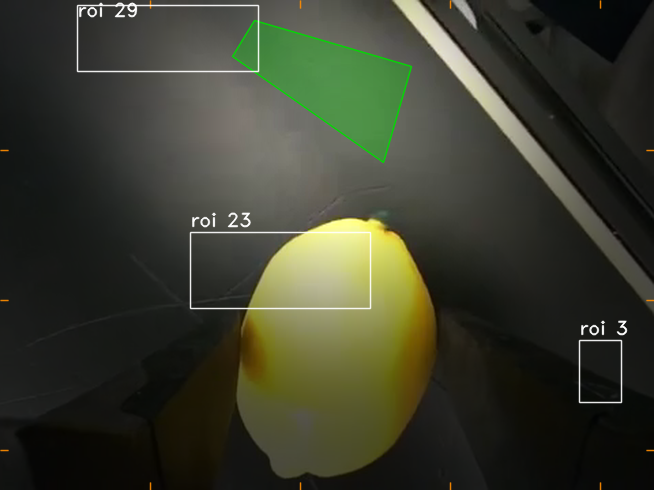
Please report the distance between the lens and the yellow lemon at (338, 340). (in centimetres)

10.1 centimeters

